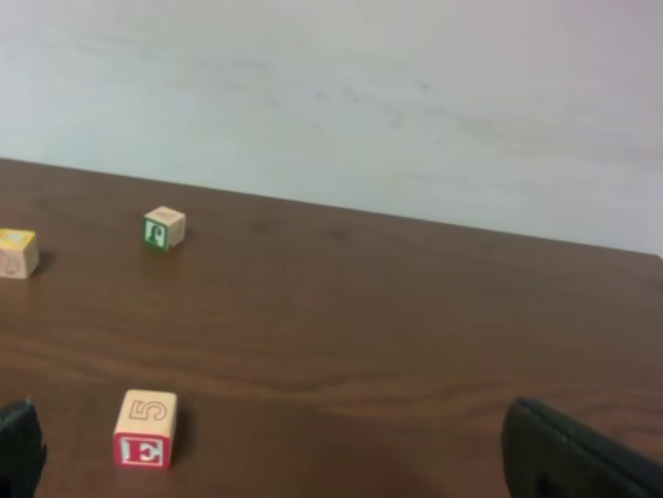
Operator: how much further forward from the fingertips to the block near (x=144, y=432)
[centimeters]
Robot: roughly 11.9 cm
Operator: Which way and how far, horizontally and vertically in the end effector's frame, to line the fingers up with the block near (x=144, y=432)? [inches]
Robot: left 2.6 in / down 4.6 in
